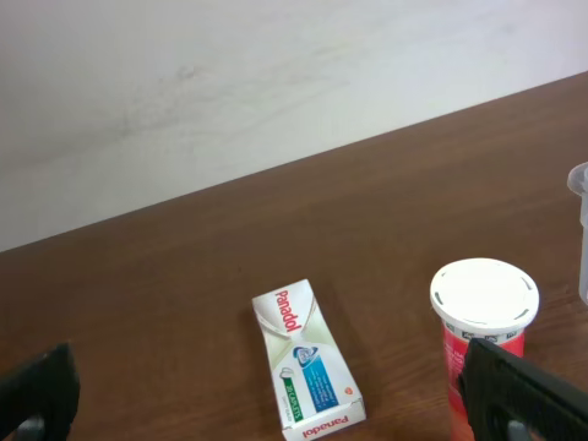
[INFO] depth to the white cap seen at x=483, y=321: 13.7 centimeters
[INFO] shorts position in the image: No shorts in this image
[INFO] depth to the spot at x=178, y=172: 60.9 centimeters
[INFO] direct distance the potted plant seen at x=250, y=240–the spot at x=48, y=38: Can't see any potted plant
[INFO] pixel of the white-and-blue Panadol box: x=306, y=359
